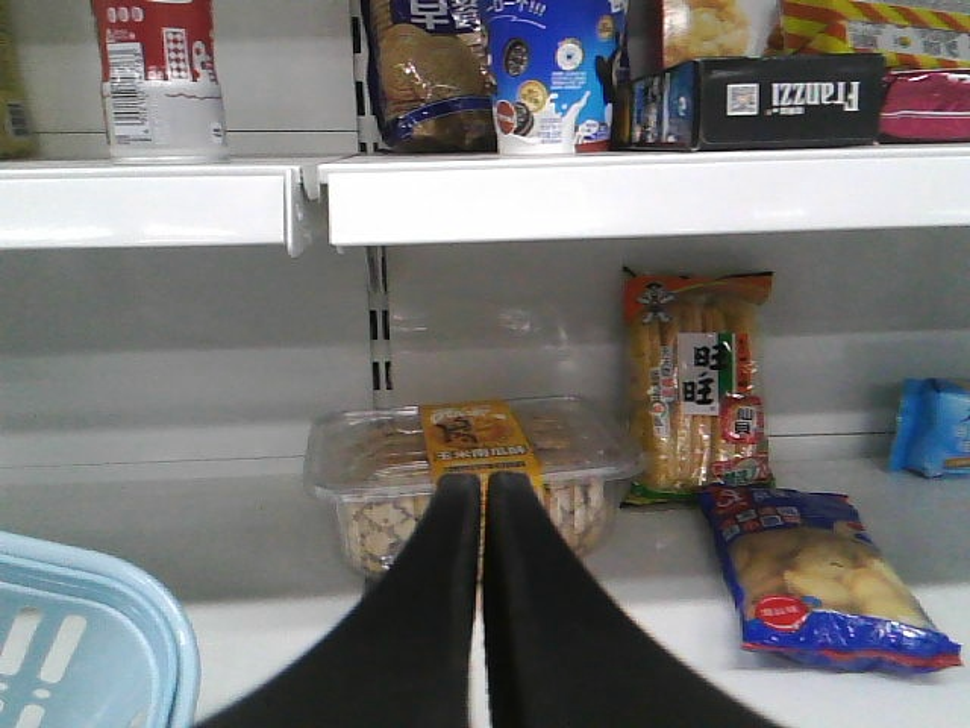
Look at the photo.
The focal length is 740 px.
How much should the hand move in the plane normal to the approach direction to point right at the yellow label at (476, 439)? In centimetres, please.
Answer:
Shift 0.2 centimeters left and 19.2 centimeters down.
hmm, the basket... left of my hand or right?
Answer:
Looks like left.
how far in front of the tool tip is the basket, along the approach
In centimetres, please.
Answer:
Approx. 13.0 centimeters.
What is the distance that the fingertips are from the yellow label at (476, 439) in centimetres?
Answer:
Something like 42.3 centimeters.
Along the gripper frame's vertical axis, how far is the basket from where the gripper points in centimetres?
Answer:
15.0 centimeters down in the wrist view.
